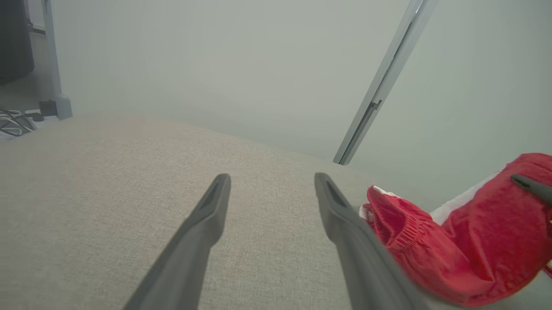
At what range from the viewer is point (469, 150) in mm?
784

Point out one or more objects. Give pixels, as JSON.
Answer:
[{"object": "garment", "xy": [452, 241]}]

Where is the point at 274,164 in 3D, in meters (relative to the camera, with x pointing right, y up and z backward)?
(-0.002, 0.000, -0.381)

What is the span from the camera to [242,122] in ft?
2.343

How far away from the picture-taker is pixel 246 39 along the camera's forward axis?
0.608m

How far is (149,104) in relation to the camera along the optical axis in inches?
26.62

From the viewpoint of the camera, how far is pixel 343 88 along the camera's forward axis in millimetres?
679

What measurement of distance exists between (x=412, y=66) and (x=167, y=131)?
734mm

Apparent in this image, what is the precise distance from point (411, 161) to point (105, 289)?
931mm

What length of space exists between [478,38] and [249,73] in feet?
2.365

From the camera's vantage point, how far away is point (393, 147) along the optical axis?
0.779m

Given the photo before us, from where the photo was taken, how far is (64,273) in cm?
15.4

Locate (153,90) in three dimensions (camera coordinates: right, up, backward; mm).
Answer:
(-382, 234, -657)

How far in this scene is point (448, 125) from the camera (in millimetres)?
742

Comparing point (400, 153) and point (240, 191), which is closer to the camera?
point (240, 191)

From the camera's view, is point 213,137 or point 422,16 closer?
point 213,137

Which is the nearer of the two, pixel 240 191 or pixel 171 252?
pixel 171 252

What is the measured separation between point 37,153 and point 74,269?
0.197 meters
